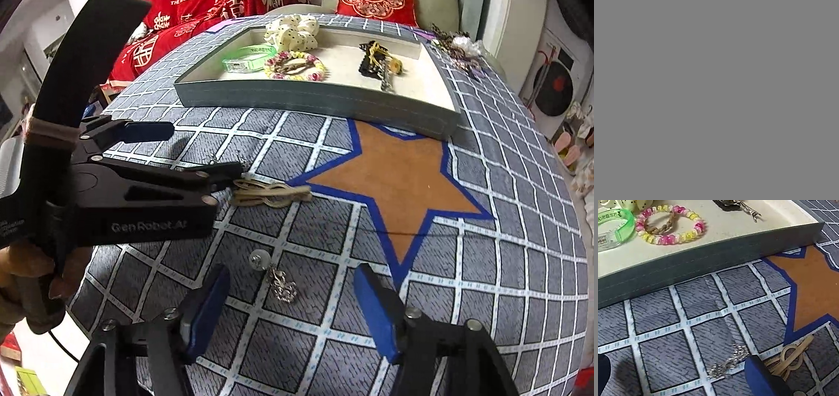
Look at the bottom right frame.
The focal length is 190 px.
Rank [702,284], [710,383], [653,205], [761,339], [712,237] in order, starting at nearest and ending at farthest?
[710,383] → [761,339] → [702,284] → [712,237] → [653,205]

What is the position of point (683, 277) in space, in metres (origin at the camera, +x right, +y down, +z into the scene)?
(-0.029, -0.017, 0.151)

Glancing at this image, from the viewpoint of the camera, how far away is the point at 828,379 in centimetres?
12.0

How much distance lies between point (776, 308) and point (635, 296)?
4.62 inches

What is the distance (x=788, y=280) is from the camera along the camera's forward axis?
0.171m

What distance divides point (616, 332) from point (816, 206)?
0.390 m

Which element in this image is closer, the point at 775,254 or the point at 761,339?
the point at 761,339

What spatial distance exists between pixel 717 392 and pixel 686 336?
0.144ft

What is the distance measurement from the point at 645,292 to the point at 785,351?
0.119 metres

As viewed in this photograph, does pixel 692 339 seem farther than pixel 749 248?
No

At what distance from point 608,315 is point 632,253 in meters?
0.071

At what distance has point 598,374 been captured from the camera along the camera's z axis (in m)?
0.080

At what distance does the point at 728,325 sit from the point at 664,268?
6.3cm

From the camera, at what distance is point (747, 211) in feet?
0.748

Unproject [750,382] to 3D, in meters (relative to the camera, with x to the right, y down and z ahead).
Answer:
(0.021, 0.049, 0.101)

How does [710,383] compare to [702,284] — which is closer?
[710,383]

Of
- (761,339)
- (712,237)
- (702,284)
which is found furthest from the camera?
(712,237)

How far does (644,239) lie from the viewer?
0.179 m

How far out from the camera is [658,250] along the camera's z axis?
0.173 meters

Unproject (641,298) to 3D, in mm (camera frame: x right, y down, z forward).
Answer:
(-62, 0, 143)

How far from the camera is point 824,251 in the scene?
0.210 metres

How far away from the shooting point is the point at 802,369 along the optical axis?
0.123 meters

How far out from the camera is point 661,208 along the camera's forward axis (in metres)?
0.192
